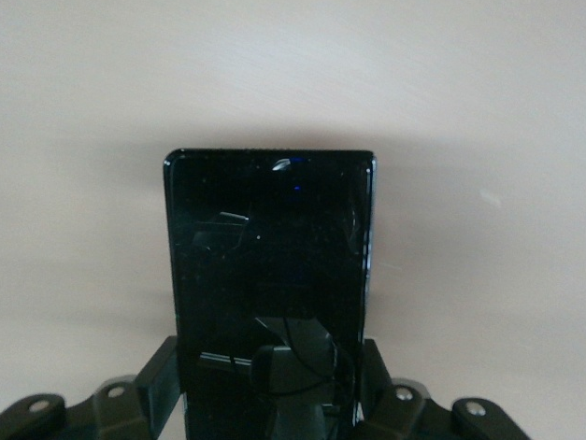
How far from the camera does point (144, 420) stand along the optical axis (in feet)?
0.318

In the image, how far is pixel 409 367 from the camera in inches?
8.05

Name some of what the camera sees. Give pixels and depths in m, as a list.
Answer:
- black phone [273, 258]: 0.125 m

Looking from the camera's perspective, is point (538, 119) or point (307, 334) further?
point (538, 119)

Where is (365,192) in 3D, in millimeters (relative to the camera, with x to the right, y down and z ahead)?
(24, -9, 117)

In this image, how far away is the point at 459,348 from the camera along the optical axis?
20.0 cm

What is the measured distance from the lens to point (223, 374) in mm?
137

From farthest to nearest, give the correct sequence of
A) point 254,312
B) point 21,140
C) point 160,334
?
point 160,334
point 21,140
point 254,312

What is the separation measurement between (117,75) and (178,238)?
0.315 ft

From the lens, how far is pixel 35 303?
8.04 inches

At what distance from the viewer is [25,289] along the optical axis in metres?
0.202

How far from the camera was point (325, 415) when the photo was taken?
0.139m

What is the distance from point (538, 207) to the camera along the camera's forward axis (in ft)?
0.584

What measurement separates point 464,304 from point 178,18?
200 millimetres

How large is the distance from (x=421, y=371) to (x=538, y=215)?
105mm

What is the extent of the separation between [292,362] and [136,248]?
0.108m

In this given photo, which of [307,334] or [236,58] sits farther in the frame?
[236,58]

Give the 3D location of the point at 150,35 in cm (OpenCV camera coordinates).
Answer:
(-6.5, -8.4, 16.4)
